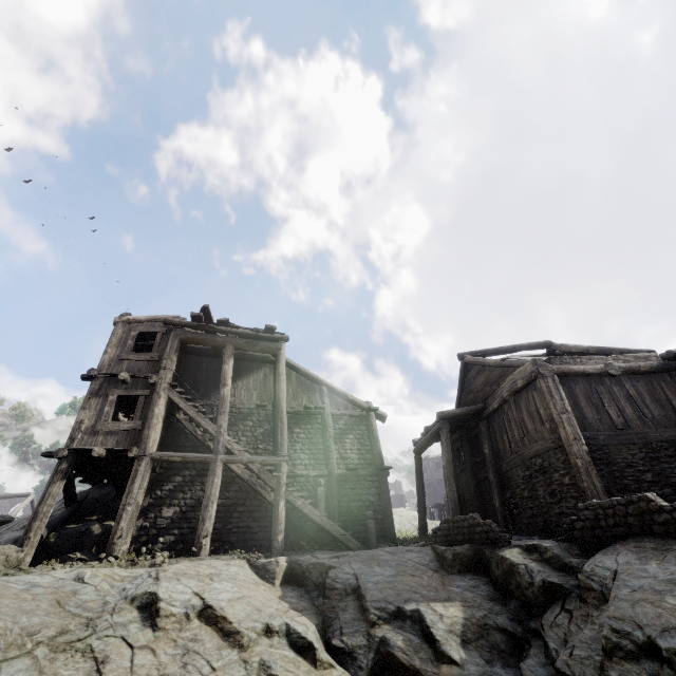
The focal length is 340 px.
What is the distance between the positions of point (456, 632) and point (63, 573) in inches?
337

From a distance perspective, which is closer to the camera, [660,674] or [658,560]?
[660,674]

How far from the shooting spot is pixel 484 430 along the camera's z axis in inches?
611

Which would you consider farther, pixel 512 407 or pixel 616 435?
pixel 512 407

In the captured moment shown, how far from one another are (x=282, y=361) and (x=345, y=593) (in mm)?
8777

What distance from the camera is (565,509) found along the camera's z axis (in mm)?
10555

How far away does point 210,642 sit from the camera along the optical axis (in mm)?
6332

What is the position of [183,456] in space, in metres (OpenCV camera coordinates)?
(-5.36, 4.11, 11.70)

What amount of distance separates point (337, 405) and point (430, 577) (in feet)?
30.0

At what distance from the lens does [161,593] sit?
6.80m

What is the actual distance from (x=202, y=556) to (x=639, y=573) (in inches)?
421

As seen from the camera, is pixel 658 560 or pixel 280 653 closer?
pixel 658 560

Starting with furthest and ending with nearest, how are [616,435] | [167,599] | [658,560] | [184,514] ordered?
1. [184,514]
2. [616,435]
3. [167,599]
4. [658,560]

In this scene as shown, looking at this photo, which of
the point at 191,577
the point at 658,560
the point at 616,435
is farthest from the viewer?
the point at 616,435

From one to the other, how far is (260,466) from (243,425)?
3.23m

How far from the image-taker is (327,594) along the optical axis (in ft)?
29.5

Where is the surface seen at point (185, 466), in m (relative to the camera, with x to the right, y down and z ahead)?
(-6.12, 5.15, 13.56)

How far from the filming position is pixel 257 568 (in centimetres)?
938

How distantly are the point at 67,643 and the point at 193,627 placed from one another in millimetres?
2036

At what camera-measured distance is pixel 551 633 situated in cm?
637

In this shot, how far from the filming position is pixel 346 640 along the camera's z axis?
296 inches

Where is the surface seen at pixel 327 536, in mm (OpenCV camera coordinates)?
(-405, 7993, 13641)

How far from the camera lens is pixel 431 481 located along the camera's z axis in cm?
4256
